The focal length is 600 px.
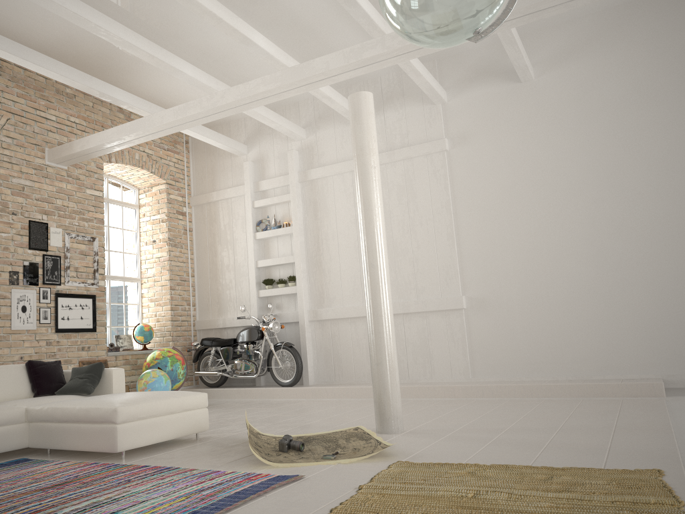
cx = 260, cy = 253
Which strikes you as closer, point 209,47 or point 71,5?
point 71,5

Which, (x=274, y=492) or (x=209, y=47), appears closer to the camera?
(x=274, y=492)

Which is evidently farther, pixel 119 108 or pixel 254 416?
pixel 119 108

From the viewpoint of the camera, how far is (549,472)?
339 centimetres

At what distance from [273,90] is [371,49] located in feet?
3.72

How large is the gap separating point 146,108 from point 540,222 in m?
5.48

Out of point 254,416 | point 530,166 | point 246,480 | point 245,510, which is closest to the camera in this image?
point 245,510

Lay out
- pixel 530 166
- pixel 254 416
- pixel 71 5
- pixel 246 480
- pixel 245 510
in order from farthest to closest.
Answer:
pixel 530 166, pixel 254 416, pixel 71 5, pixel 246 480, pixel 245 510

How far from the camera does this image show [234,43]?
25.9 feet

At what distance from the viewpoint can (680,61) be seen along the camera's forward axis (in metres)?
7.08

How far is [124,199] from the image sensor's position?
10420 millimetres

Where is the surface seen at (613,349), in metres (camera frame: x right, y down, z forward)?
(4.24, 1.15, 7.17)

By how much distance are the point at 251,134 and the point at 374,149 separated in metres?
5.09

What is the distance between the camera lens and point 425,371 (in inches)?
328

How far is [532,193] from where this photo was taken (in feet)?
25.7

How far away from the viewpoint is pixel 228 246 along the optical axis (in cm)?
1037

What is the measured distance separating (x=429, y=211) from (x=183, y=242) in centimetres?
430

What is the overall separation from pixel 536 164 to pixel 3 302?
7.05 meters

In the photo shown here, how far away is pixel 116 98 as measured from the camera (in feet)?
25.5

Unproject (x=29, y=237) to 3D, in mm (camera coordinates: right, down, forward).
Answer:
(-3024, -219, 7824)

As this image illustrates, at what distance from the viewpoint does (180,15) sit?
23.4 feet

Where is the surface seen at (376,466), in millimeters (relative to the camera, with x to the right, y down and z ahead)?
(750, 1372, 3859)

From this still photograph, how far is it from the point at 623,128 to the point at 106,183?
25.0ft
